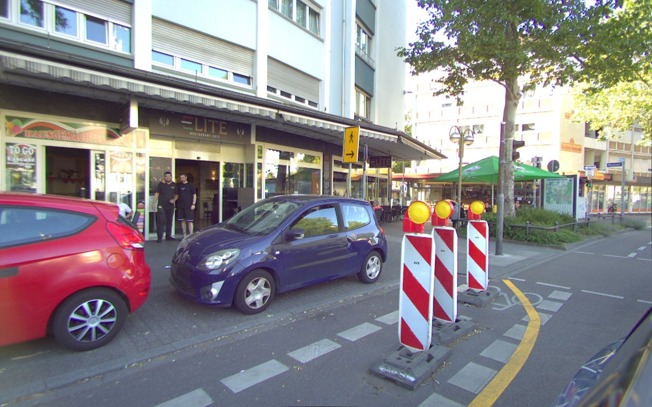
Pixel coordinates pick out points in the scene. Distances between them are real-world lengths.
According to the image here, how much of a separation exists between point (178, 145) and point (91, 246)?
731 cm

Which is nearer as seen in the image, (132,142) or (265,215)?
(265,215)

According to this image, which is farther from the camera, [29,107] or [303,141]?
[303,141]

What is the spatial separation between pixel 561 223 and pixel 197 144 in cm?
1185

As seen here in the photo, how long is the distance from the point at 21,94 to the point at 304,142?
7.98 m

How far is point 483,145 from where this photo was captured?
31.7m

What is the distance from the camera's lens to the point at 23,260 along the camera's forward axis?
2.86m

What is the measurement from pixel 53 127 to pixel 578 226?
16.0 m

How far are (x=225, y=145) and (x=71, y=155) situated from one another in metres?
5.53

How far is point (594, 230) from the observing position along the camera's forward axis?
12.9 meters

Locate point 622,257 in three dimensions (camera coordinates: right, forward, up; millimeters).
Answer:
(7470, 8368, -1380)

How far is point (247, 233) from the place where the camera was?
453 centimetres

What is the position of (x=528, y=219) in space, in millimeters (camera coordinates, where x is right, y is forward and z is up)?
(7345, 11990, -672)

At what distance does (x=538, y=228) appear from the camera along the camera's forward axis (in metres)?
10.6

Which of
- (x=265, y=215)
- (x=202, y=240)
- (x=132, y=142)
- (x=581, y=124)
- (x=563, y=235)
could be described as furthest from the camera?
(x=581, y=124)

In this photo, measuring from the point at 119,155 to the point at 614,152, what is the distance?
4238 centimetres

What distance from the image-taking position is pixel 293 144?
1230 centimetres

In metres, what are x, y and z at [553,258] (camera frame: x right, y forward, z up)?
(5.68, 8.28, -1.39)

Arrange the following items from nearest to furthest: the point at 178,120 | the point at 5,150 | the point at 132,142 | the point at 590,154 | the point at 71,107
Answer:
the point at 5,150 → the point at 71,107 → the point at 132,142 → the point at 178,120 → the point at 590,154

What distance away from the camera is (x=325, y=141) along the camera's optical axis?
45.2ft

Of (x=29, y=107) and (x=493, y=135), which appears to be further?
(x=493, y=135)

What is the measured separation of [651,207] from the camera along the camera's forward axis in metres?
36.3

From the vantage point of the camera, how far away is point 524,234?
35.5 ft
